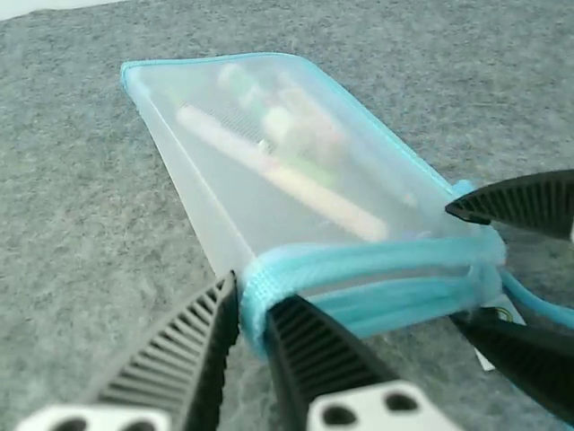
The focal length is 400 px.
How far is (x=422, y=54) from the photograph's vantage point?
31.5cm

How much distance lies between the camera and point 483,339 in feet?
0.475

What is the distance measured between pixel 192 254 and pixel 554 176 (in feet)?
0.537

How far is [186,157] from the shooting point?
0.223 m

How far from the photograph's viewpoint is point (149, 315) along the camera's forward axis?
0.644ft

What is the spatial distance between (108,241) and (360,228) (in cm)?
13.7

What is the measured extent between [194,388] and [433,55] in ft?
1.020

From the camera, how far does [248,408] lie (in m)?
0.170

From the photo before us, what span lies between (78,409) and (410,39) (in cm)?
34.1

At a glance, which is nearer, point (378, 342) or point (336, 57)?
point (378, 342)

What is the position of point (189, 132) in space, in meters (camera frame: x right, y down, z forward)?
(-0.057, -0.050, 0.239)

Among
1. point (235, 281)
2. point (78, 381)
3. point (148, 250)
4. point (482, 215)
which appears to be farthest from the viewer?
point (148, 250)

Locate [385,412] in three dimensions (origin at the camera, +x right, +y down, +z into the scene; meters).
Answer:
(0.018, 0.035, 0.072)

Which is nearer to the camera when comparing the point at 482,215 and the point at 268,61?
the point at 482,215

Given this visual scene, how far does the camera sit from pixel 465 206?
16.2 cm

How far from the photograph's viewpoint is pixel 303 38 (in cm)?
33.5

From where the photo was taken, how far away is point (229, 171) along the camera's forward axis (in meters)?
0.219

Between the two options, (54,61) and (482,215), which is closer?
(482,215)

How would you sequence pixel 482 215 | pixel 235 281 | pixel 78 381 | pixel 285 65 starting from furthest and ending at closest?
pixel 285 65, pixel 78 381, pixel 482 215, pixel 235 281

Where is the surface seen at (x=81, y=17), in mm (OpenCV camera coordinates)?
(-184, -179, 363)

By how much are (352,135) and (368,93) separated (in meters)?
0.060

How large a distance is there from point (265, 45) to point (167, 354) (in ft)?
0.967

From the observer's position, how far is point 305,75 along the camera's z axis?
284mm
